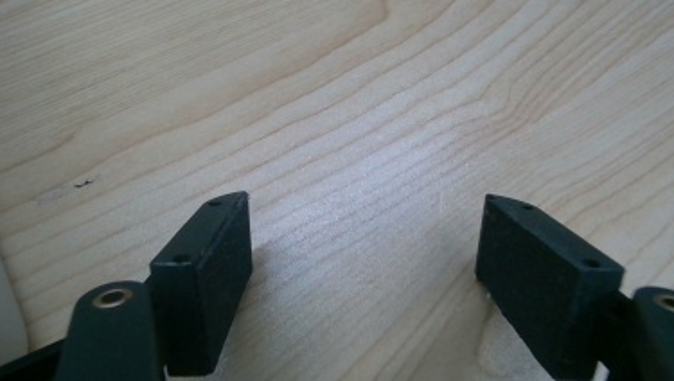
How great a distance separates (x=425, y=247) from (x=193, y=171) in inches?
2.89

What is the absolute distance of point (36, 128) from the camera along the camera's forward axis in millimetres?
128

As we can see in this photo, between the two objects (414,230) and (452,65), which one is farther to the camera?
(452,65)

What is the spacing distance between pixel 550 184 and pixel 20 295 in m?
0.154

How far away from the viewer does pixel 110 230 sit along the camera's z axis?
109 mm

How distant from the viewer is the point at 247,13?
0.529ft

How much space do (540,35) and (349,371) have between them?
0.480 ft

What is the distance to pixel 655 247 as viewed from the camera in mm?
112

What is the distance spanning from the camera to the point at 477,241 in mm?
111

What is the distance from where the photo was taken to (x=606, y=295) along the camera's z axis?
0.207 ft

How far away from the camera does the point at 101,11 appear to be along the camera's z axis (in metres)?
0.160

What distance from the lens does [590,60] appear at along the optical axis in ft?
0.496

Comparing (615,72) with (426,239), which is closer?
(426,239)

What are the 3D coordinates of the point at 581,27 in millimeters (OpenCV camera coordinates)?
(99, -66, 161)

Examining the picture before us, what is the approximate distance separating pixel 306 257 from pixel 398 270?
0.083 ft

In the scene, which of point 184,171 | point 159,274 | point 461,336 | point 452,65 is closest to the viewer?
point 159,274

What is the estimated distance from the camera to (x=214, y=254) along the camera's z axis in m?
0.069

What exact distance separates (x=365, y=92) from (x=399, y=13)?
4.8 centimetres

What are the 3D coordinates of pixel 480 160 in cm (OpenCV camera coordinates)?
(4.6, -0.9, 12.5)

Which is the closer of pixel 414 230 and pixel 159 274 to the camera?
pixel 159 274

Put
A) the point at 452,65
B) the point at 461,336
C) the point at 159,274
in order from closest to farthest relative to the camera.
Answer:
the point at 159,274 < the point at 461,336 < the point at 452,65

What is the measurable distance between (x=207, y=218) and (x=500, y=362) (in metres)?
0.077

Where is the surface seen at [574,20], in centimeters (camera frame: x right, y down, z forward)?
(9.7, -7.0, 16.3)
